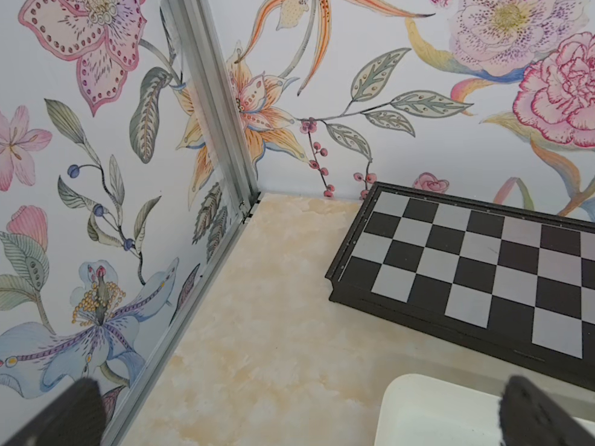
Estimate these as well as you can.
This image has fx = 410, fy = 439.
> Please say distance from gripper finger tip until the chessboard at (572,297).
~36.5 centimeters
